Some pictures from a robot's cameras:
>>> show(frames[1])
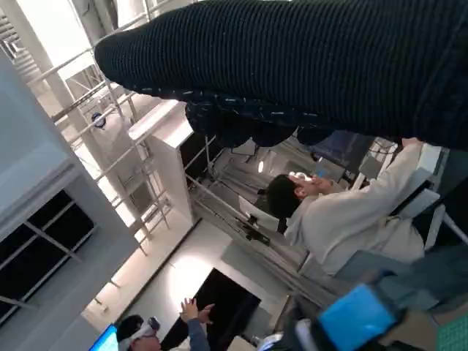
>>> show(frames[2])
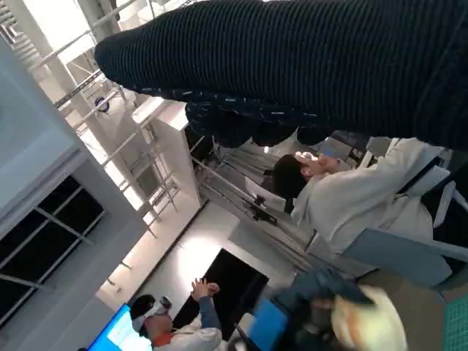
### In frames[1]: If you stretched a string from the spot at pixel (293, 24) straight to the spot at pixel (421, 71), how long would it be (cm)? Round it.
Measured point to point, the spot at pixel (293, 24) and the spot at pixel (421, 71) are 3 centimetres apart.

